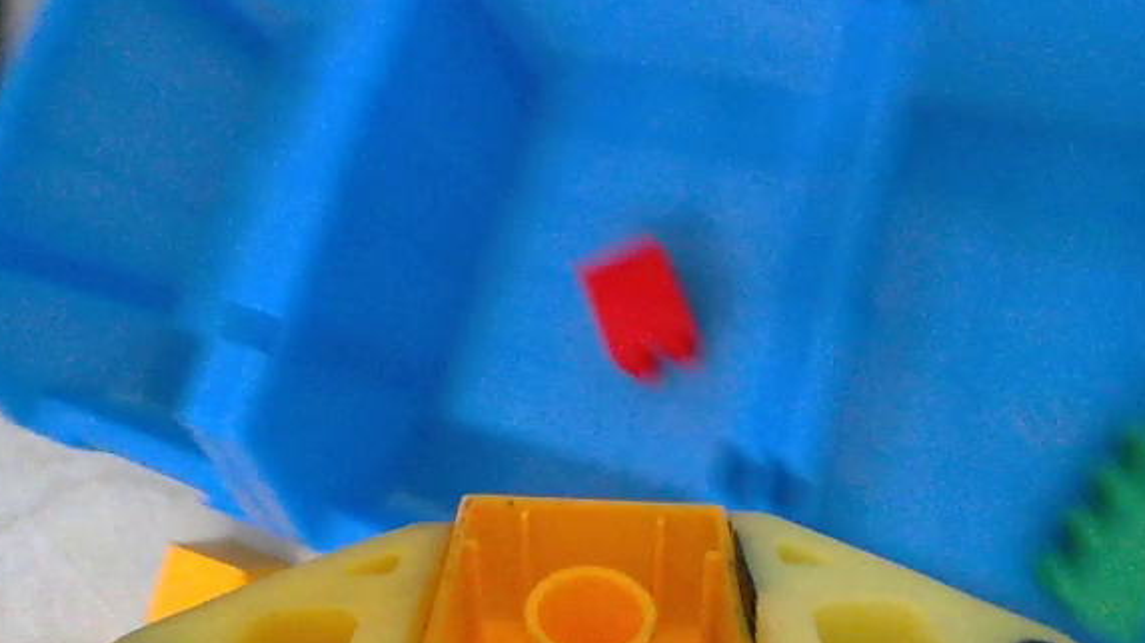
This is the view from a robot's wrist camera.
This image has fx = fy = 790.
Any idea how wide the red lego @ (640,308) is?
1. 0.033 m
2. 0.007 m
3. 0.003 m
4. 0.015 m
1. 0.033 m
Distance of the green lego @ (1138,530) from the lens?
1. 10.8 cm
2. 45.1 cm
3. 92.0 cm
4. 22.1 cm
4. 22.1 cm
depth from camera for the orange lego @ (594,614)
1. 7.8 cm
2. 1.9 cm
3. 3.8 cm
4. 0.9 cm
1. 7.8 cm
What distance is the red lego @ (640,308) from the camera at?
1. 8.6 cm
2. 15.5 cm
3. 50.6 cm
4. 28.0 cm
4. 28.0 cm
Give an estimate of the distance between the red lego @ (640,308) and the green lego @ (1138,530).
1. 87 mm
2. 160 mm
2. 160 mm
